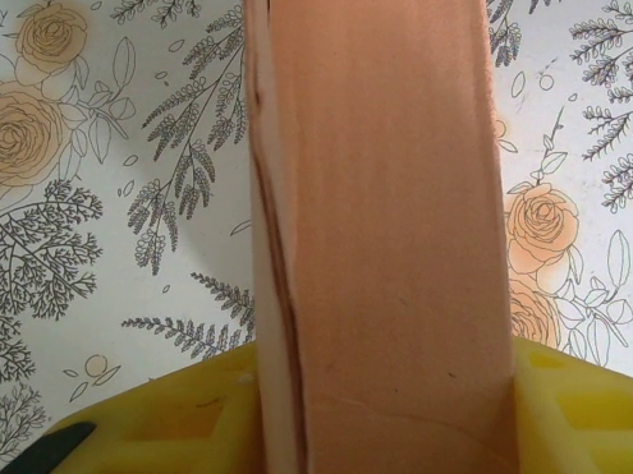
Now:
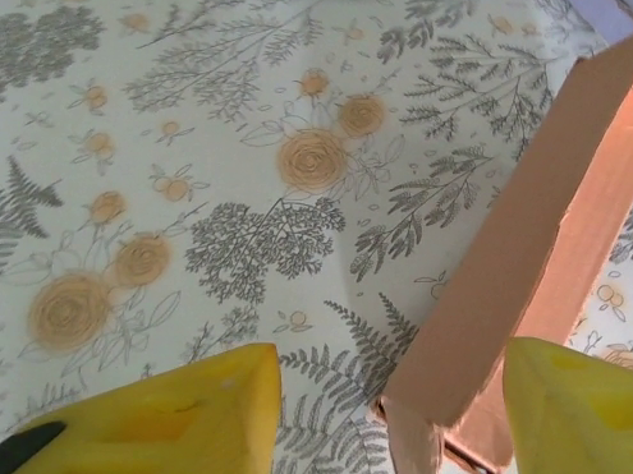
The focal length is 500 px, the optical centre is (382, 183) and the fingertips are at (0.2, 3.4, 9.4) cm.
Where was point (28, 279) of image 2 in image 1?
out of view
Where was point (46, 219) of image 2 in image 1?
out of view
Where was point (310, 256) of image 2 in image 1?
[72, 273]
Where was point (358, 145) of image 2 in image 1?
[68, 81]
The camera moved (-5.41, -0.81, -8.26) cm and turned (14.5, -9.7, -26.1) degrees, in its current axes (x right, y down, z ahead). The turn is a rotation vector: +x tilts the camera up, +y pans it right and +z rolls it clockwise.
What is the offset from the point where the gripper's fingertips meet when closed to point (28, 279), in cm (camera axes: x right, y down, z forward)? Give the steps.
Match in image 1: out of view, so can't triangulate
Estimated depth ≈ 25.8 cm
Right of the camera ≈ -18.5 cm
Down from the camera ≈ 5.0 cm
From the fingertips = (right, down, depth) − fingertips = (-18.5, 5.0, 25.8) − (0.2, 3.4, 9.4) = (-18.7, 1.6, 16.4) cm
Between the fingers? no
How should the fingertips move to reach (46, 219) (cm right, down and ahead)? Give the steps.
Match in image 1: out of view, so can't triangulate
Estimated depth ≈ 27.3 cm
Right of the camera ≈ -18.6 cm
Down from the camera ≈ 2.0 cm
From the fingertips = (right, down, depth) − fingertips = (-18.6, 2.0, 27.3) − (0.2, 3.4, 9.4) = (-18.8, -1.4, 17.9) cm
Between the fingers? no
